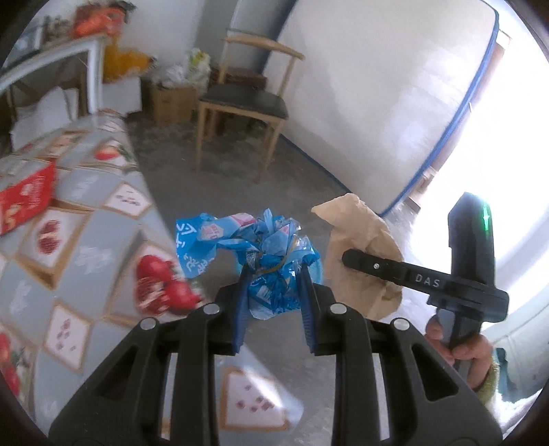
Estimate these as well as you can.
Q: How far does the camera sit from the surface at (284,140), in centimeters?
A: Roughly 155.9 cm
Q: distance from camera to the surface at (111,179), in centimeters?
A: Roughly 25.8 cm
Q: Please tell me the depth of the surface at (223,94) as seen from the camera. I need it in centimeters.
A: Roughly 85.3 cm
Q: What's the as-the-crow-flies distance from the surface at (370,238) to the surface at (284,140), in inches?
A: Roughly 59.7 in
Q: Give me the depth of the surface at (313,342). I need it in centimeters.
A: Roughly 6.6 cm
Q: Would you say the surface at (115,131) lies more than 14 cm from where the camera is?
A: Yes
